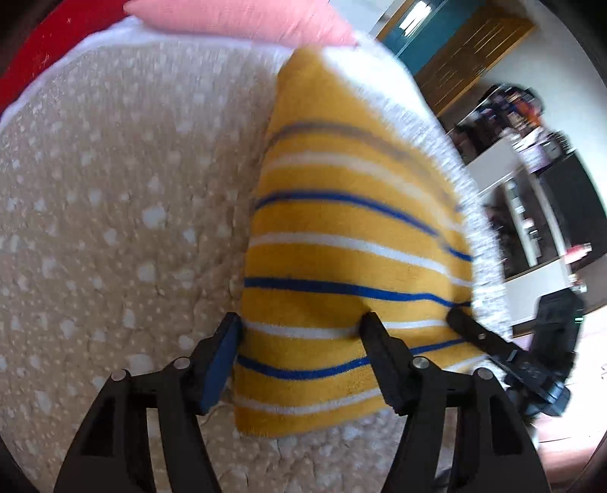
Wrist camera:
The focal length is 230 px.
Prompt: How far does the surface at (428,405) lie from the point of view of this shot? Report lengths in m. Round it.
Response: 0.05 m.

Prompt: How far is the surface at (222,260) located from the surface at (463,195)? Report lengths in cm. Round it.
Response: 41 cm.

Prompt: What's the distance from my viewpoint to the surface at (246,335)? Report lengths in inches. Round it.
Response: 4 in.

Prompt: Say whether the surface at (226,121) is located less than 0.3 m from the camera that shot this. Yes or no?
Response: Yes.

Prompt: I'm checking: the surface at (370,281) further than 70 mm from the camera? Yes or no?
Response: Yes.

